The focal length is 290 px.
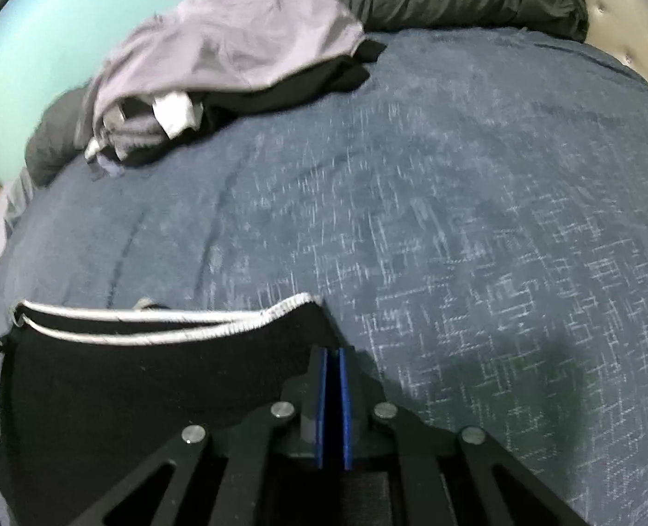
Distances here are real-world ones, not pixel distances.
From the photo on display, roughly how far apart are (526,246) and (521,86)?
0.927ft

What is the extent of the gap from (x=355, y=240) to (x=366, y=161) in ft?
0.262

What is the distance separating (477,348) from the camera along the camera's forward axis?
114mm

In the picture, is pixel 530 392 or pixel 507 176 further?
pixel 507 176

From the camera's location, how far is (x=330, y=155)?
0.750 ft

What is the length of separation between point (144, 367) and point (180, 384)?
33 mm

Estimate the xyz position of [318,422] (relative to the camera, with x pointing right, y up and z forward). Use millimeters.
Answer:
(-2, -44, 69)

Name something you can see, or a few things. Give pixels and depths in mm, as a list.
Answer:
- bed (286, 165): 235 mm

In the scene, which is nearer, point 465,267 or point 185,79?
point 465,267

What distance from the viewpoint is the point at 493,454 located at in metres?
0.052

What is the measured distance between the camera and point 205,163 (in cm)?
28.5

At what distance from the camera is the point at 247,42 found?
33.6cm

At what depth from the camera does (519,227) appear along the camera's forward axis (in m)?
0.143

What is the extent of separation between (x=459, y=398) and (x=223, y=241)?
0.178 meters

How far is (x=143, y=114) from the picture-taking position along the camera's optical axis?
0.333m

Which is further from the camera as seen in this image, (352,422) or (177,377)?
(177,377)

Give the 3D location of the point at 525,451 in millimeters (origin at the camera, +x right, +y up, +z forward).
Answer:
(88, -80, 79)

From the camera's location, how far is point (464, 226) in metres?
0.154
